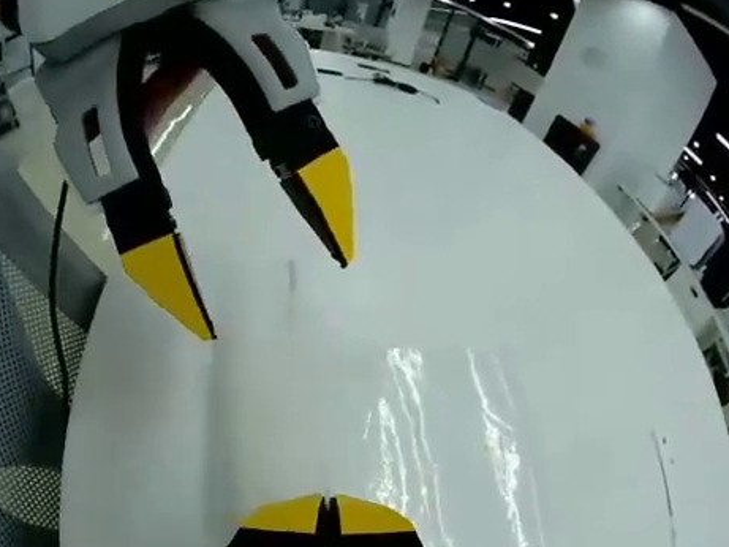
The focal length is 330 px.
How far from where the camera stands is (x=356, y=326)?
0.788 ft

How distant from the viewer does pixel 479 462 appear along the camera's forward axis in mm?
191

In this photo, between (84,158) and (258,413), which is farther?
(258,413)

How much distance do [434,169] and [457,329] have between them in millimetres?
308

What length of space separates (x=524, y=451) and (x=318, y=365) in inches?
6.69

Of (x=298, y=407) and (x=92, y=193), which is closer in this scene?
(x=92, y=193)

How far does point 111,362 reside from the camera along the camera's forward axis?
16.1 centimetres

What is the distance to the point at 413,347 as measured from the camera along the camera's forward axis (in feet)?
0.796

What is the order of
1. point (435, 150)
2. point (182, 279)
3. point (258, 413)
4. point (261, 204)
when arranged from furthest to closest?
point (435, 150)
point (261, 204)
point (258, 413)
point (182, 279)

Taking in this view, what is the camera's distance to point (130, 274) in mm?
103

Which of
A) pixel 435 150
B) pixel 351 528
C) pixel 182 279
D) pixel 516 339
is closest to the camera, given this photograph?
pixel 351 528

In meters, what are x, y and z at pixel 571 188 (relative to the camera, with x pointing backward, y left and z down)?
(-0.817, -0.601, -0.270)

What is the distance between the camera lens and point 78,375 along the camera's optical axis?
146mm

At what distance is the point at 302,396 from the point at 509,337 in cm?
19.9

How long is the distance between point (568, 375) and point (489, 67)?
536.0 cm

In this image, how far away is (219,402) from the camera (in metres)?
0.170

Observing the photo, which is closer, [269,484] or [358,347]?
[269,484]

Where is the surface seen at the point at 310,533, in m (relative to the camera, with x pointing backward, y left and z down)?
(-0.065, 0.012, 0.066)

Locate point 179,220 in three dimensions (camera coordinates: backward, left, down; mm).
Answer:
(-266, 163, -54)

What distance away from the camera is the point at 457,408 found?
0.710 feet

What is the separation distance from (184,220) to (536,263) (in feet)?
1.354

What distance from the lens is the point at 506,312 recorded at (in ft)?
1.014

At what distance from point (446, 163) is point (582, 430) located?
17.56 inches
